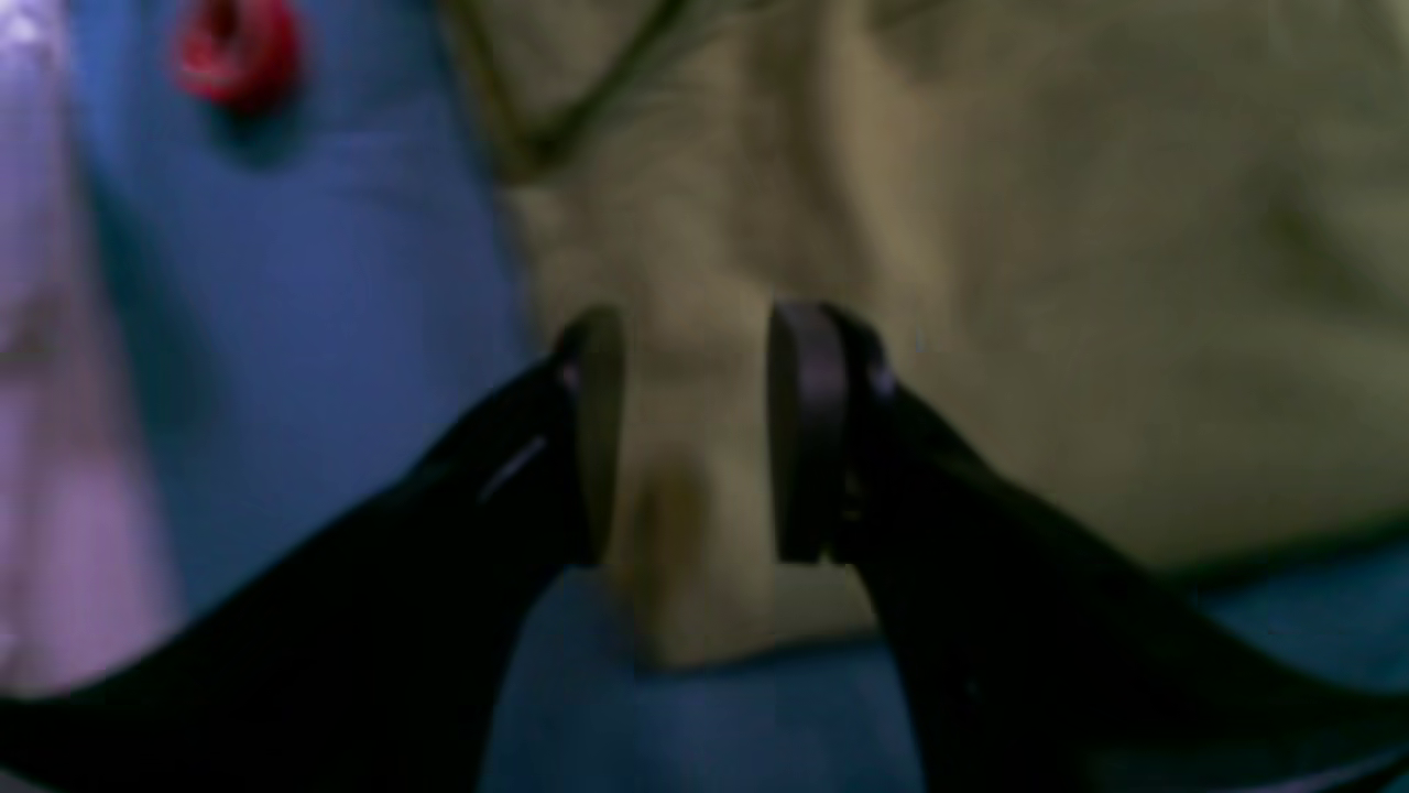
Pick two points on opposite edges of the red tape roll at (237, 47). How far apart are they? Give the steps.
Physical size ≈ 4.3 cm
Edge pixels: (177, 56), (298, 56)
Apparent size = 298 - 177 = 121 px
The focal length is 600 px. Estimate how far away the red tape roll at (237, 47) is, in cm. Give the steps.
Distance from the camera = focal length × physical size / apparent size = 600 × 4.3 / 121 = 21.3 cm
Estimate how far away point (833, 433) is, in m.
0.084
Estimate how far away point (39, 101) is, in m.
0.244
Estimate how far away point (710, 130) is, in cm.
16.6
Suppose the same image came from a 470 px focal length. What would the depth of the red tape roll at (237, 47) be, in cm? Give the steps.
Distance from the camera = focal length × physical size / apparent size = 470 × 4.3 / 121 = 16.7 cm
